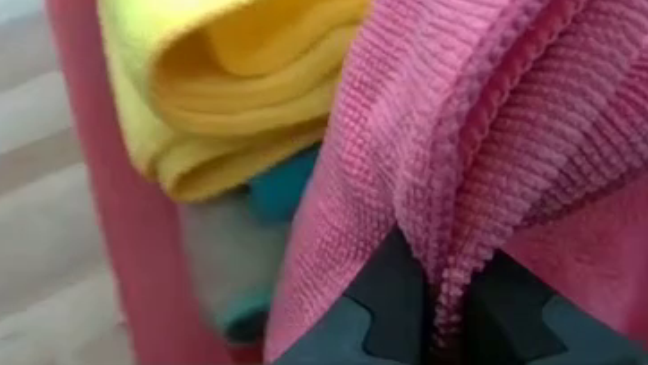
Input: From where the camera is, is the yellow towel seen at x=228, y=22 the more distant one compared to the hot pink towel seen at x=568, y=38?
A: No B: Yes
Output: B
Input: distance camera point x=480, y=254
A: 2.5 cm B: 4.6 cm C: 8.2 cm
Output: C
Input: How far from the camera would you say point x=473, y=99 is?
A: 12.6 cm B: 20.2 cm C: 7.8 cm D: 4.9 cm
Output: C
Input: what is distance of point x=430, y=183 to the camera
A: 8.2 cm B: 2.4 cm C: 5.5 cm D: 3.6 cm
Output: A
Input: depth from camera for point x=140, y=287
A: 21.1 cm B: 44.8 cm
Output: A
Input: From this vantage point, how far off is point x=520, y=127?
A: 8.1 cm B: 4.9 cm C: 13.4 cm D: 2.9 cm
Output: A
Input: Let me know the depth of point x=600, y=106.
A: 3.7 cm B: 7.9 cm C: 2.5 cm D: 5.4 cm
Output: B
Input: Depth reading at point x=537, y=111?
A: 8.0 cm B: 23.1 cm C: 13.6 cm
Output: A
